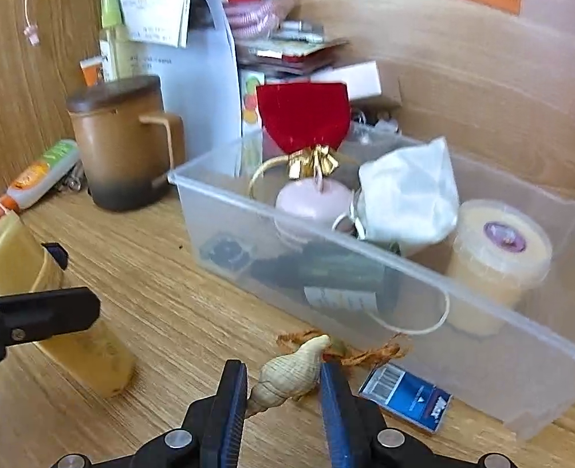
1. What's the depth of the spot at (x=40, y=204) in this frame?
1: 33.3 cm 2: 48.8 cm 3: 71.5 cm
1
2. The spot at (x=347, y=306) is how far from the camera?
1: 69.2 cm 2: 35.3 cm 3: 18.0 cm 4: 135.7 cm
3
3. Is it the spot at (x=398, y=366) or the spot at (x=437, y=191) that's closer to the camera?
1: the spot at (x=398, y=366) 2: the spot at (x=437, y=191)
1
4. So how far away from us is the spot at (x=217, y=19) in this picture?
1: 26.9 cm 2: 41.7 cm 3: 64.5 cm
1
